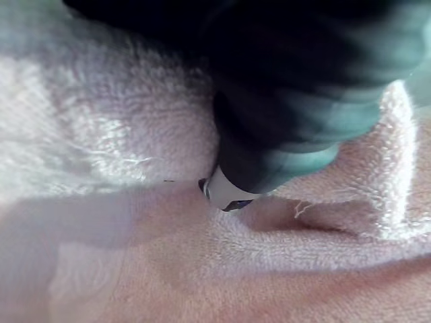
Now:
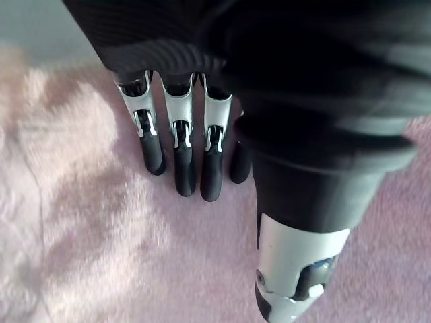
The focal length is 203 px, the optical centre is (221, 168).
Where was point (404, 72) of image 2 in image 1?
moved
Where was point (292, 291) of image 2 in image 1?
moved
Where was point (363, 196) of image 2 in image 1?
moved
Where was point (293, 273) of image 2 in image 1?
moved
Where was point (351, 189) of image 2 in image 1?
moved
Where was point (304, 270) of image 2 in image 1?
on the gripper
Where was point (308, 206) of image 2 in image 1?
on the gripper
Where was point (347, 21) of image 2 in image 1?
on the gripper
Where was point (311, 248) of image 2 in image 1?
moved
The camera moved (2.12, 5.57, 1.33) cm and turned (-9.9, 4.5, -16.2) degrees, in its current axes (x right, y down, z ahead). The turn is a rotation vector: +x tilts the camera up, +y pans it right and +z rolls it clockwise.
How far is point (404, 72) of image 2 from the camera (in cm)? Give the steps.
Same point in image 1: it moved, so can't triangulate
Estimated depth ≈ 4.8 cm
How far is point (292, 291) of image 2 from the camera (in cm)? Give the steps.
Same point in image 1: it moved, so can't triangulate
Estimated depth ≈ 7.0 cm
